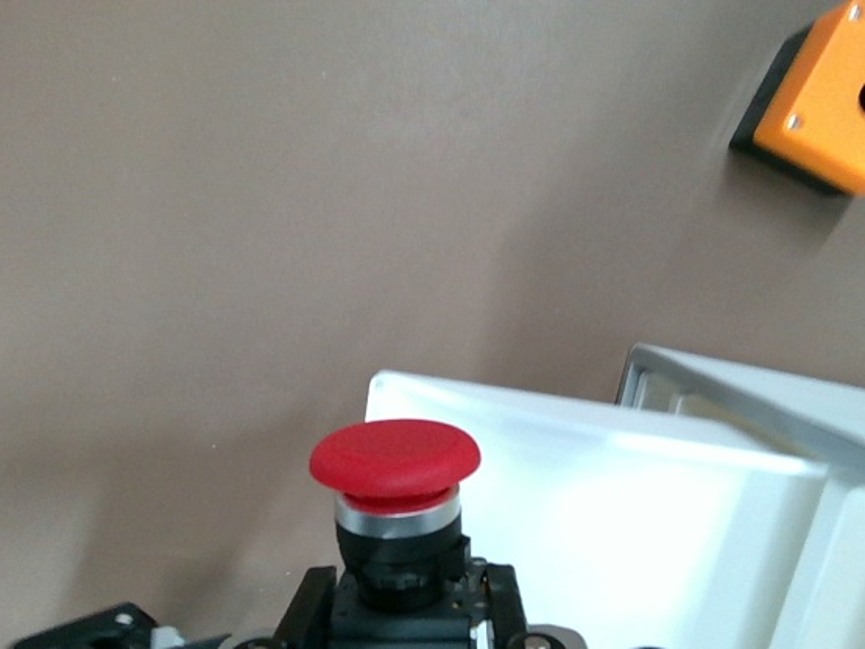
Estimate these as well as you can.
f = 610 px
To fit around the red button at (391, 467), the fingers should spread 3.8cm.
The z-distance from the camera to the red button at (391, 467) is 13.3cm.
